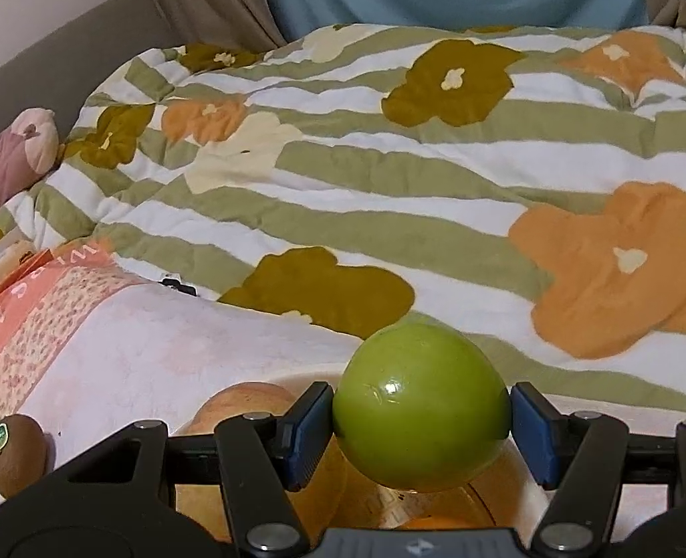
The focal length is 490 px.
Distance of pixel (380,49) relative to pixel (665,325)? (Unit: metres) 0.820 meters
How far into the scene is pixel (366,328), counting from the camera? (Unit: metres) 0.531 meters
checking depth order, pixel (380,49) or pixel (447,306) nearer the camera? Pixel (447,306)
